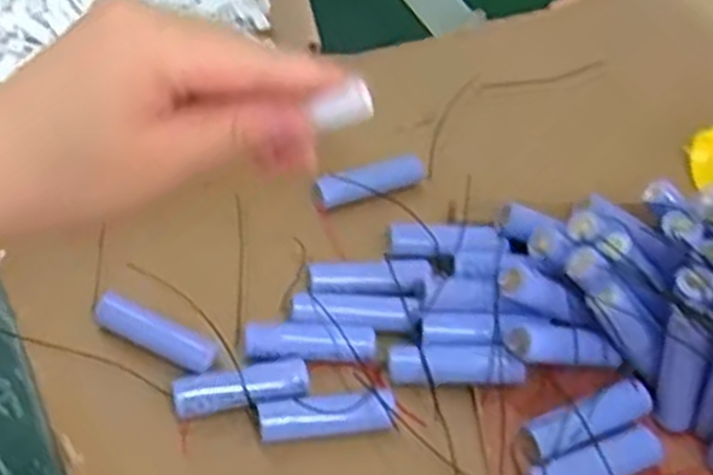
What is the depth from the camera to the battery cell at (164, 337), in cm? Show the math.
Edges: (95, 304), (216, 364)
Physical size across the line of sight ≈ 6.9 cm
Size in the image = √((216 - 95)² + (364 - 304)²) = 135 px
Focal length ≈ 910 px
Distance = focal length · physical size / size in the image = 910 · 6.9 / 135 = 46.5 cm
